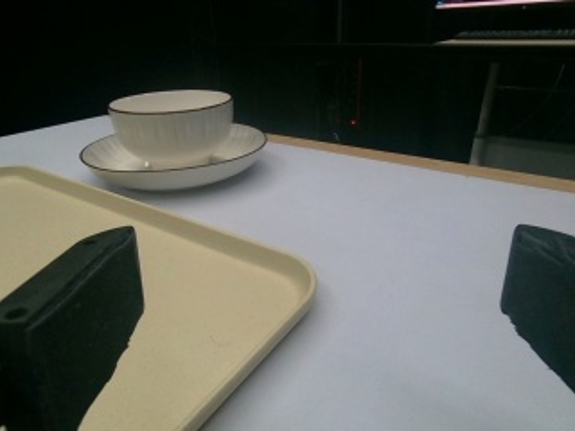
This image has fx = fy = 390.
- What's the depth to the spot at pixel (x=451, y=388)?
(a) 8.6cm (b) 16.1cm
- b
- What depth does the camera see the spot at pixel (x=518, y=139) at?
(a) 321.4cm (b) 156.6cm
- b
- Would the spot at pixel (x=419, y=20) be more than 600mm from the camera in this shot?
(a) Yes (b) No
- a
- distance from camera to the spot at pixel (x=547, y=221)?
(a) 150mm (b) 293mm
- b
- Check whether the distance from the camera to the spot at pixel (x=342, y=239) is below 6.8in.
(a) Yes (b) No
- b
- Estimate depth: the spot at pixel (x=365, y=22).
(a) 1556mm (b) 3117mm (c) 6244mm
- a
